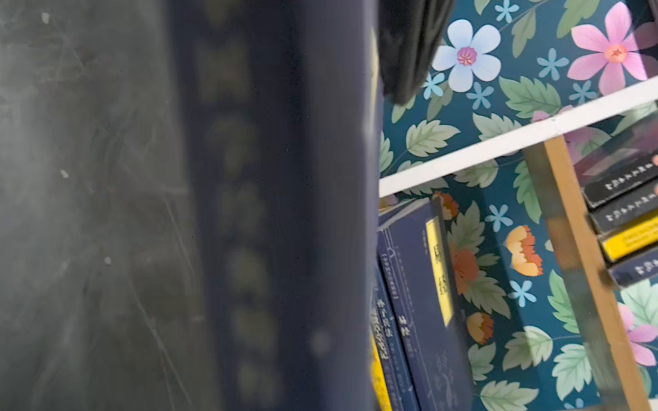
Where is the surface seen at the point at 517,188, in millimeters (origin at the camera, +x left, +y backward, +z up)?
(-242, -524, 23)

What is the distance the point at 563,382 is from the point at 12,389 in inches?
22.92

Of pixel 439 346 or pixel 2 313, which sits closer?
pixel 2 313

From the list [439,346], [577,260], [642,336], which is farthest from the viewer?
[642,336]

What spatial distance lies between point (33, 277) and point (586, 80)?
561mm

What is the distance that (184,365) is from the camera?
0.684 feet

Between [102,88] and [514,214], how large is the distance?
0.49m

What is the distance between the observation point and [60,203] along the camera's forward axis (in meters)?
0.17

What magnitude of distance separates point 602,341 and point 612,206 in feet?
0.33

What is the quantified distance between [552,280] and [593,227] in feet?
1.01

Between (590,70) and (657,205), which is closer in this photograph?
(657,205)

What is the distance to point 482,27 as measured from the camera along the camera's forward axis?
510 millimetres

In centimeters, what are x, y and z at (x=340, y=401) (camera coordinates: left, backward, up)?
(-0.1, -5.3, -2.3)

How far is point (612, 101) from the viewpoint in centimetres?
23.3

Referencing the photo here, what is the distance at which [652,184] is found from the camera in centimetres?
23.4

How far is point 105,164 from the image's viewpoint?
0.623 feet

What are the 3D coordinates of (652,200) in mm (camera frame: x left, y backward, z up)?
(-185, -235, 4)

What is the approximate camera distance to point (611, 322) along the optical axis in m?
0.25

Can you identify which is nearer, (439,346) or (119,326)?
(119,326)

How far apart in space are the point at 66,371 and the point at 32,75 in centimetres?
11.4

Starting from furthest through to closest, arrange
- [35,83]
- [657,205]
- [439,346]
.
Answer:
[439,346]
[657,205]
[35,83]

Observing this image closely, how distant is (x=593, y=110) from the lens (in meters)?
0.24

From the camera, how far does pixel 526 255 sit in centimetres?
53.1
